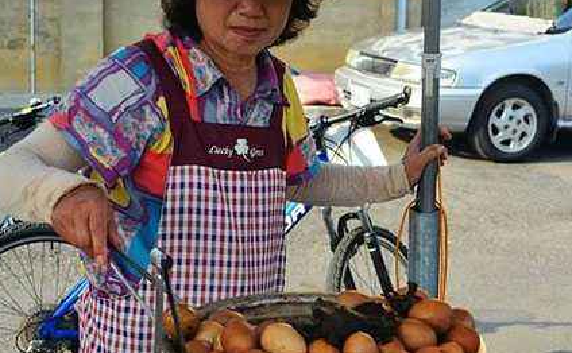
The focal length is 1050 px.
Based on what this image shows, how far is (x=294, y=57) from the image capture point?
43.2 ft

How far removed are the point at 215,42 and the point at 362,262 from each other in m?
2.61

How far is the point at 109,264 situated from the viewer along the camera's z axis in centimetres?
182

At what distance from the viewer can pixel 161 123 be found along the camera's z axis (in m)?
2.09

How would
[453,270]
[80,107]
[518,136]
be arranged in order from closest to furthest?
[80,107], [453,270], [518,136]

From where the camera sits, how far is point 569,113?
976cm

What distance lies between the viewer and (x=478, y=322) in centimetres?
554

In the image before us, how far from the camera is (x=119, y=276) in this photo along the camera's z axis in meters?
1.88

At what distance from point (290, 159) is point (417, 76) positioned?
7076 mm

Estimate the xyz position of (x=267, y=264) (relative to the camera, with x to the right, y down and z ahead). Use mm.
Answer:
(-40, 193, 2284)

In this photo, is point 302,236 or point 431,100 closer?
point 431,100

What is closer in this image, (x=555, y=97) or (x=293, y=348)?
(x=293, y=348)

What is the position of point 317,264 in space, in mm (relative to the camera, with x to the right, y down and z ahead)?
(191, 532, 6291)

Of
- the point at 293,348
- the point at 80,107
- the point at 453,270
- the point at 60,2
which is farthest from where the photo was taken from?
the point at 60,2

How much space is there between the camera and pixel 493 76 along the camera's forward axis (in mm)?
9368

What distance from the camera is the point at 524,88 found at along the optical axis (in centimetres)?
956

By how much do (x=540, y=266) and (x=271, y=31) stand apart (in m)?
4.76

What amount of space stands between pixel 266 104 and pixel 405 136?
8.39m

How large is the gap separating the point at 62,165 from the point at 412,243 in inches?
41.7

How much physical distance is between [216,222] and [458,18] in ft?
40.7

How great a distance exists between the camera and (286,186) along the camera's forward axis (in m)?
2.42

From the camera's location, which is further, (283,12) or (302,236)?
(302,236)

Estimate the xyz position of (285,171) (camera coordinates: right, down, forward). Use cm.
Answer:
(0, -1, 228)
